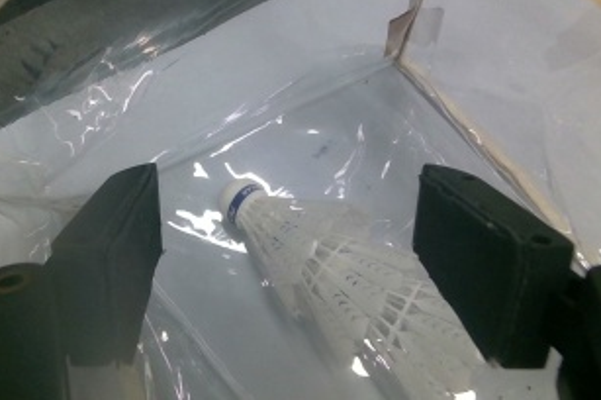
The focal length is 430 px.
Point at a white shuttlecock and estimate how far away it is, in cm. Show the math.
Pixel: (355, 287)
Endpoints: (315, 322), (387, 247)
Span in pixels = sqrt((387 - 315)^2 + (322 - 247)^2) = 104 px
Real span: about 5.7 cm
Depth = focal length * real span / span in pixels = 430 * 5.7 / 104 = 23.6 cm
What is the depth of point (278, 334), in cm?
22.2
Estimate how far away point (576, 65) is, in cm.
28.4
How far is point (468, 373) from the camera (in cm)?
20.5
